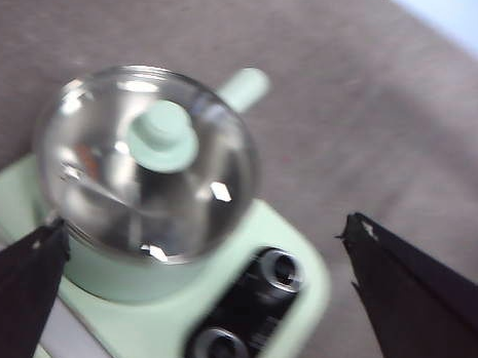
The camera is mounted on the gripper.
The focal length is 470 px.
In this image, the depth of the lid located at (149,161) is roughly 304 mm.
The lateral correction needed for the lid located at (149,161) is to the left.
